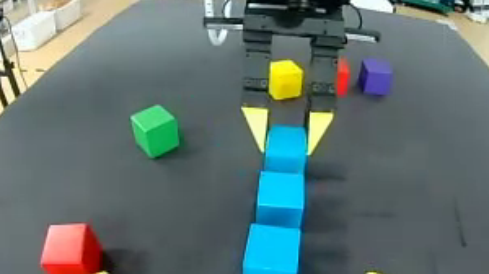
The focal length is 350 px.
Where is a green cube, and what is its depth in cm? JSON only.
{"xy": [154, 124], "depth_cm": 27.9}
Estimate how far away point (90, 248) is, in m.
0.196
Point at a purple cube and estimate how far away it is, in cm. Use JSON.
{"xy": [375, 75], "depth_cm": 35.9}
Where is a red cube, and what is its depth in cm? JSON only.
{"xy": [70, 258], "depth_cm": 17.7}
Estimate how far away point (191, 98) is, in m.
0.361
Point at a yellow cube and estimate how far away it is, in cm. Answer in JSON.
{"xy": [284, 72], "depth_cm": 35.1}
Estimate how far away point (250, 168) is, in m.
0.281
